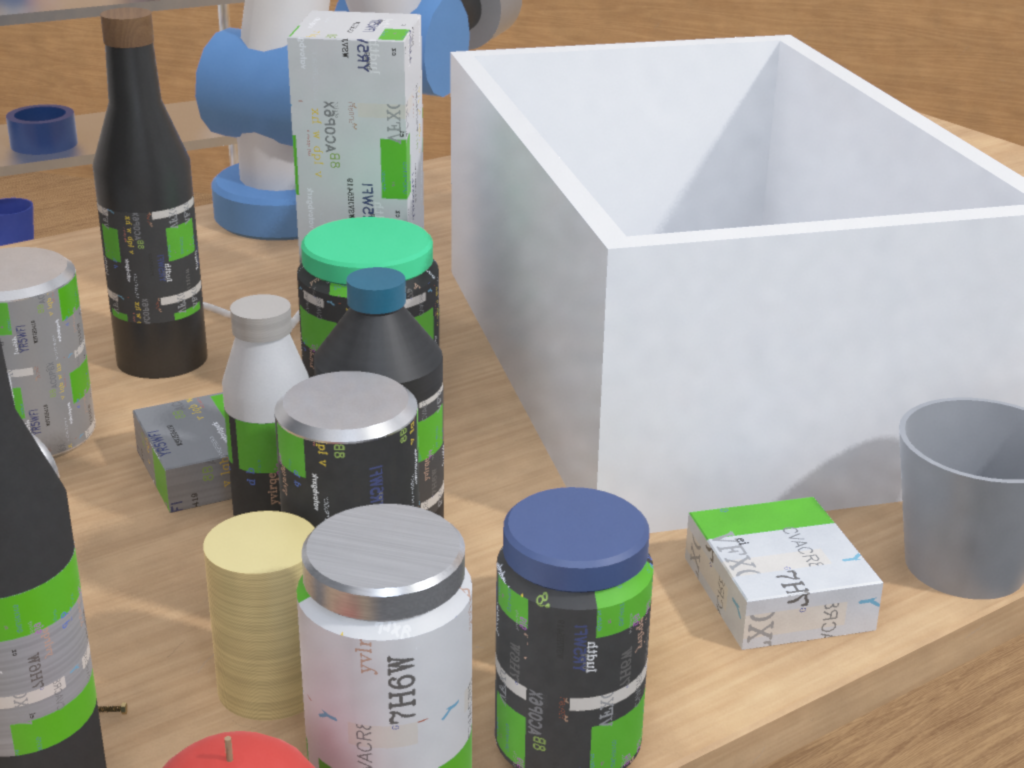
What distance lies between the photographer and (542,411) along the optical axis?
893mm

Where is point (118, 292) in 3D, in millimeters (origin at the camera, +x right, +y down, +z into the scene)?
(-251, -58, 947)

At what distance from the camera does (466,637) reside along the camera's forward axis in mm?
584

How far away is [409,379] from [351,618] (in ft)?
0.70

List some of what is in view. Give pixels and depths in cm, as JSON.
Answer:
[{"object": "cylinder", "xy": [257, 612], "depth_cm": 64.3}, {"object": "box", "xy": [782, 572], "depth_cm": 72.8}]

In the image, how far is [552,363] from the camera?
0.86 meters

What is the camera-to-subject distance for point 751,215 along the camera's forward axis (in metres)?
1.16

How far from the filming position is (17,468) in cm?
55.0

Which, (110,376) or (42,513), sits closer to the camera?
(42,513)

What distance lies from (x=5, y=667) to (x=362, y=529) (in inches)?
5.74

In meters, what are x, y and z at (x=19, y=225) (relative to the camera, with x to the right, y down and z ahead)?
(-0.765, -0.246, 2.305)

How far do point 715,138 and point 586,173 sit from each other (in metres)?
0.10

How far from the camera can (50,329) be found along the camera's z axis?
840 mm

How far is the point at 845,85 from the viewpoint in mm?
1002

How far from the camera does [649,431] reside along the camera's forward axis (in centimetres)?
78.3

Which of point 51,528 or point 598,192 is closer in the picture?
point 51,528

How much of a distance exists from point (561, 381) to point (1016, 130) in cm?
274.2

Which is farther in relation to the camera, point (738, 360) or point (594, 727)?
point (738, 360)
